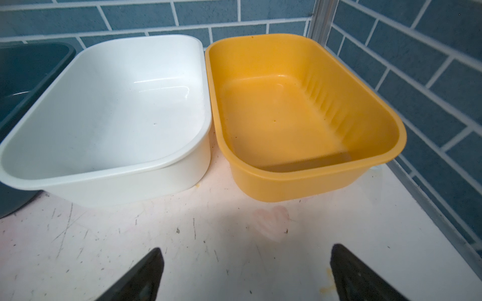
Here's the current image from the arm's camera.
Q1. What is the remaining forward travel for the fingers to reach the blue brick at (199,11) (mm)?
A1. Approximately 358 mm.

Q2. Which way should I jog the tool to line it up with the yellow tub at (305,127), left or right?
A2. Right.

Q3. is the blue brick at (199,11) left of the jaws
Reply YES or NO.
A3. YES.

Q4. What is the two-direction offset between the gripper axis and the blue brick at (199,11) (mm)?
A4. Left: 84 mm, then up: 176 mm.

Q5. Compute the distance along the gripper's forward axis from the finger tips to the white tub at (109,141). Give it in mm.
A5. Approximately 147 mm.

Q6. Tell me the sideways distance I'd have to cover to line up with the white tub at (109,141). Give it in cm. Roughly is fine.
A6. Left: 18 cm.

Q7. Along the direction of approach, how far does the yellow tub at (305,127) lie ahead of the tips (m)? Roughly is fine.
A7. Approximately 0.17 m.

